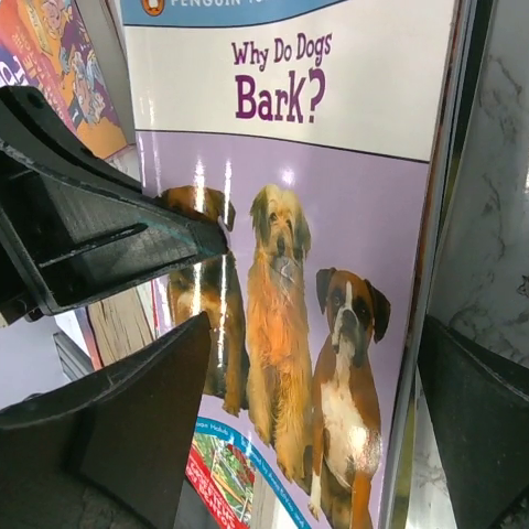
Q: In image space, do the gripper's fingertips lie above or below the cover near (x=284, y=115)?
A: below
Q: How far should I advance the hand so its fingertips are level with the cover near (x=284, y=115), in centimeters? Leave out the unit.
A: 5.8
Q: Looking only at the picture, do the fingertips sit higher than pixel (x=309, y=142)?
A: nope
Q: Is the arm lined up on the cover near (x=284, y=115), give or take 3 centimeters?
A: nope
